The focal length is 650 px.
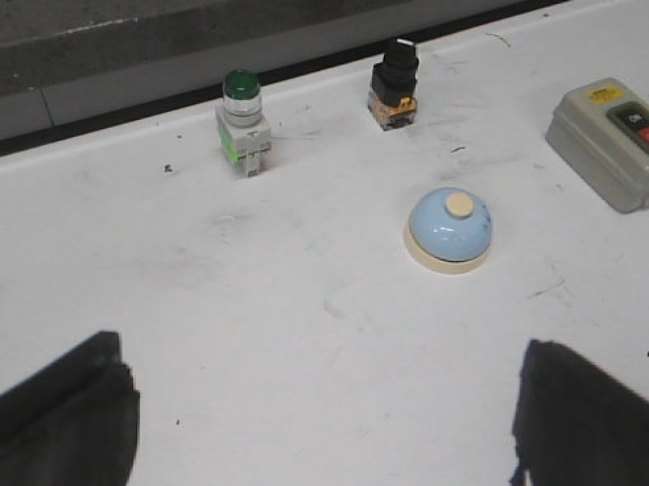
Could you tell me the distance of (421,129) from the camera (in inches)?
21.46

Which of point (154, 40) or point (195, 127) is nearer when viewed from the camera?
point (154, 40)

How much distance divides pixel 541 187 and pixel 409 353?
0.625ft

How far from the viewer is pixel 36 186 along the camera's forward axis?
1.569ft

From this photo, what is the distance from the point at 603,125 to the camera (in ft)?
1.599

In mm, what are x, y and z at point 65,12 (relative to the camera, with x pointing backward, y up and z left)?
(-450, 159, 178)

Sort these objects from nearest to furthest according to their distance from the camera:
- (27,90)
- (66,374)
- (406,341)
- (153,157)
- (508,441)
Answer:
(66,374) → (508,441) → (406,341) → (27,90) → (153,157)

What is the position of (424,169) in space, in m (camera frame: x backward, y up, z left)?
(-0.519, 0.060, -0.080)

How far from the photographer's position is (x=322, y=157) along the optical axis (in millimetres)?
518

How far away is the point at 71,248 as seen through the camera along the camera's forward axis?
450mm

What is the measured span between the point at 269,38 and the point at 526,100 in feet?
0.767

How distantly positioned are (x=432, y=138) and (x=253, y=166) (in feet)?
0.507

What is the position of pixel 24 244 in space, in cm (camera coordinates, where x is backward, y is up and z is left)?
(-44.9, -0.1, 20.5)

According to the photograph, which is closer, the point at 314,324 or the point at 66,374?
the point at 66,374

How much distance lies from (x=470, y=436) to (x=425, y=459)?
0.104ft

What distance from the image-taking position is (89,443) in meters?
0.095

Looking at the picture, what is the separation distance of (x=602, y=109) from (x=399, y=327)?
237 mm

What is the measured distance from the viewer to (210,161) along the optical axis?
50.6 cm

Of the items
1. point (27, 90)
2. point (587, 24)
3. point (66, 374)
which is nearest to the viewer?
point (66, 374)

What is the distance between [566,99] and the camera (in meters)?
0.507

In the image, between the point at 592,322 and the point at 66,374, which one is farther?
the point at 592,322

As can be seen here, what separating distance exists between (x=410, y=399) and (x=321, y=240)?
132 millimetres

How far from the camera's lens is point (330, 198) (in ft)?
1.622
